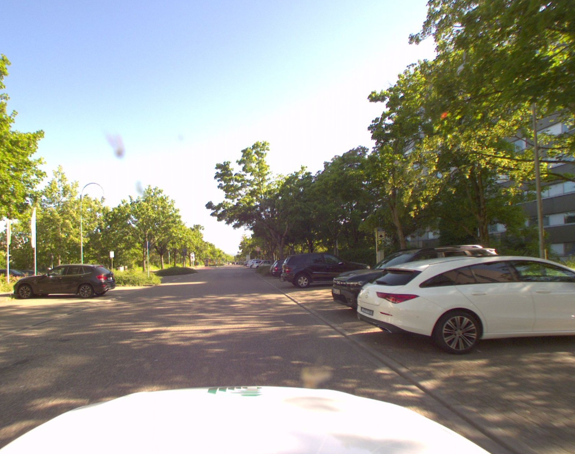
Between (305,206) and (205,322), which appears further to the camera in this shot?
(305,206)

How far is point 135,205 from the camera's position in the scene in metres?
42.7

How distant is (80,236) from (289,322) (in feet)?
93.1

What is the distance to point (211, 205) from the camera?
30552 mm

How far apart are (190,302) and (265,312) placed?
3821 millimetres

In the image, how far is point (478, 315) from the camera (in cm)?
554

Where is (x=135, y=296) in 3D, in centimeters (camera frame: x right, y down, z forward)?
(-690, 306, 1397)

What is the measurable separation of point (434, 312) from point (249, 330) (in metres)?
3.55

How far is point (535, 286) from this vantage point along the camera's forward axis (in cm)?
583

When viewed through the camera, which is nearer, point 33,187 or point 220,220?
point 33,187

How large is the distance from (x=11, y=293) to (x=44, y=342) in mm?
11706

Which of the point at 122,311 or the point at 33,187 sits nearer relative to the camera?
the point at 122,311

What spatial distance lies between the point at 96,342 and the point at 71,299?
29.7ft

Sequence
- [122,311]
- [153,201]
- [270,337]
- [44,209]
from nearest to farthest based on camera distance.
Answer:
[270,337]
[122,311]
[44,209]
[153,201]

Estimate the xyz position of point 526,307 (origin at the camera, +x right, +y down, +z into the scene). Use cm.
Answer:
(353, 124, 570)

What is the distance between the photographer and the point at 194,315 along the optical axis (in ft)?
29.0

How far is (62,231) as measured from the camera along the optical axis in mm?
28174

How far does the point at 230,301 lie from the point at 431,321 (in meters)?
8.00

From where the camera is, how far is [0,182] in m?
10.8

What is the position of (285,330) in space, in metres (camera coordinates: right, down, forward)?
(-0.08, 2.19, 7.14)

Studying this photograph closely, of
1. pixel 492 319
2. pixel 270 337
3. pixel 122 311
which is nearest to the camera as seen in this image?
pixel 492 319

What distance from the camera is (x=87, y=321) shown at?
8.01 m

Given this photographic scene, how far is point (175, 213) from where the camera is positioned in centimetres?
4112
